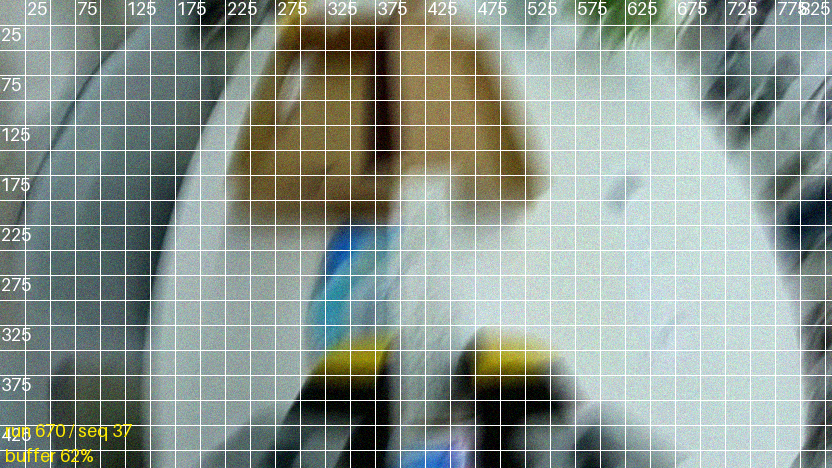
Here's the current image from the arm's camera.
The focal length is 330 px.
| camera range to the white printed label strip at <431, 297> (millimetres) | 120 |
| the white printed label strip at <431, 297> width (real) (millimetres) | 26 |
